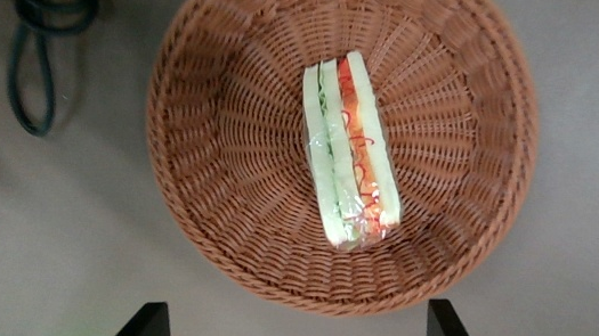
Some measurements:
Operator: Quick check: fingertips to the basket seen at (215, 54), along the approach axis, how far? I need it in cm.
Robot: 21 cm
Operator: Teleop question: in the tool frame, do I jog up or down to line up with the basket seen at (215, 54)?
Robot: up
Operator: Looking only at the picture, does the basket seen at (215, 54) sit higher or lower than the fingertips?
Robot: higher
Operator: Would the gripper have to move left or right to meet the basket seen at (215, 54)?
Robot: left
